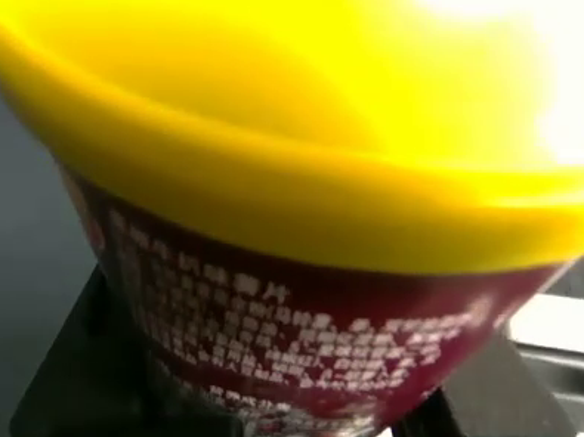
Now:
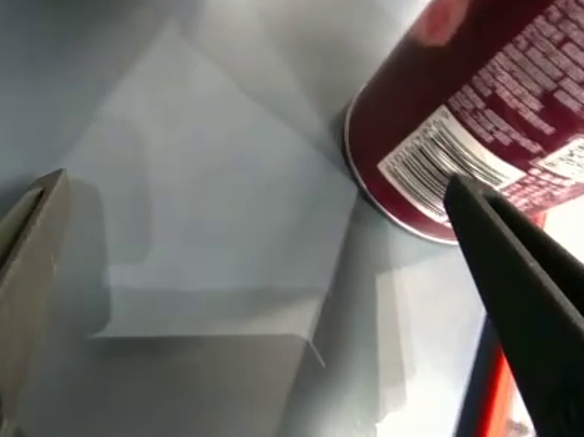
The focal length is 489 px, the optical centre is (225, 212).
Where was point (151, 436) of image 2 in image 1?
out of view
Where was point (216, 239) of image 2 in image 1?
out of view
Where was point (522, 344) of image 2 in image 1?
on the gripper
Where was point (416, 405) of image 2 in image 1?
out of view
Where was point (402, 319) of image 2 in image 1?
out of view
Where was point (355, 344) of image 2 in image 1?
out of view
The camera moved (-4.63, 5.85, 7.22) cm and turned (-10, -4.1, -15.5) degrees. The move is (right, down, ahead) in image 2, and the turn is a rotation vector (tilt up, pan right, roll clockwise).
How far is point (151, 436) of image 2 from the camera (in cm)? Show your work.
Match in image 1: out of view, so can't triangulate
Estimated depth: about 12.4 cm
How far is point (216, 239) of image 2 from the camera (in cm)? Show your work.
Match in image 1: out of view, so can't triangulate
Estimated depth: about 14.5 cm
